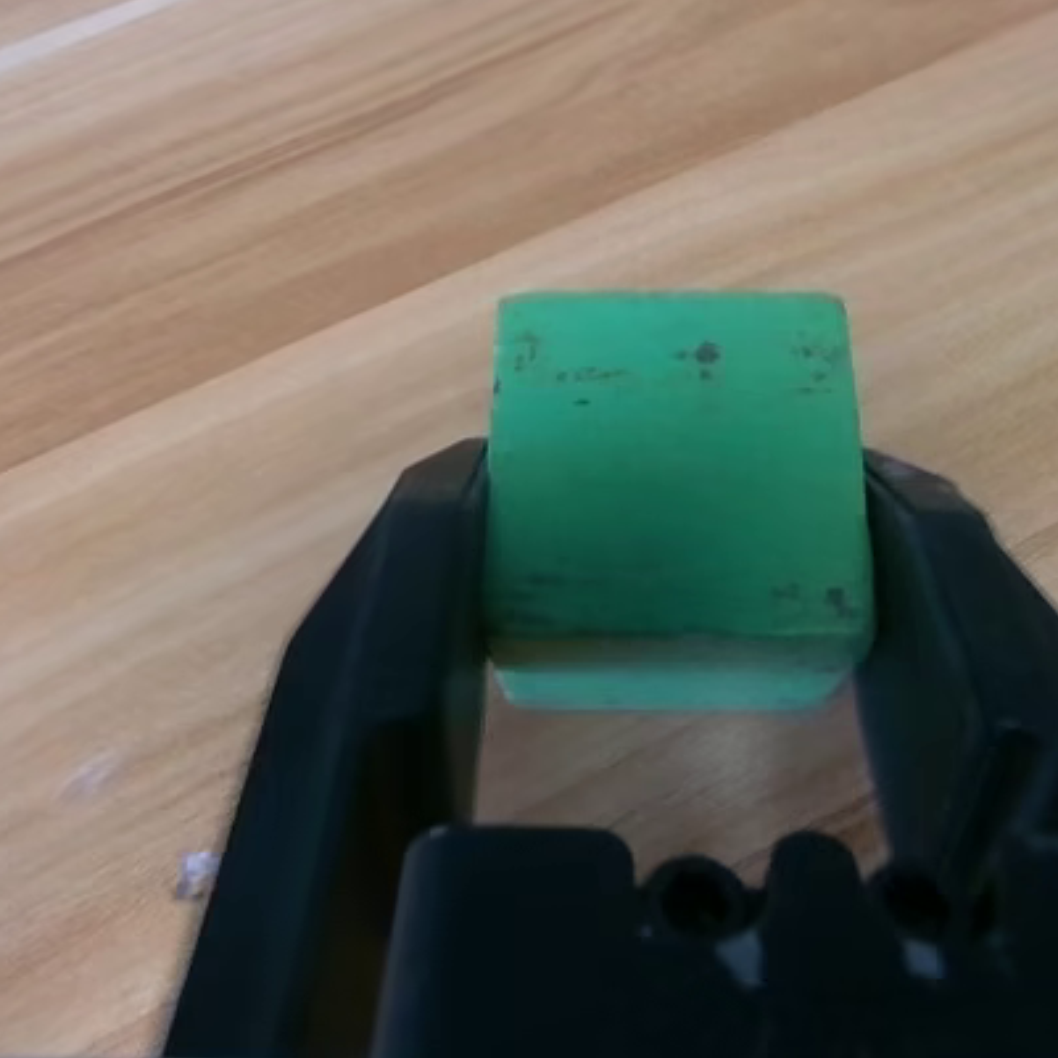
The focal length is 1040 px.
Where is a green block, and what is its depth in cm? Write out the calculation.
Position in the image: (674, 494)
Endpoints: (489, 499), (864, 499)
Apparent span = 864 - 489 = 375 px
Actual span ~ 3.8 cm
Distance from the camera = focal length * actual span / apparent span = 1040 * 3.8 / 375 = 10.5 cm
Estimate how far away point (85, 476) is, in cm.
15.7
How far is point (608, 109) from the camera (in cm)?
18.5
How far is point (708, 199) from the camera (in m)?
0.17
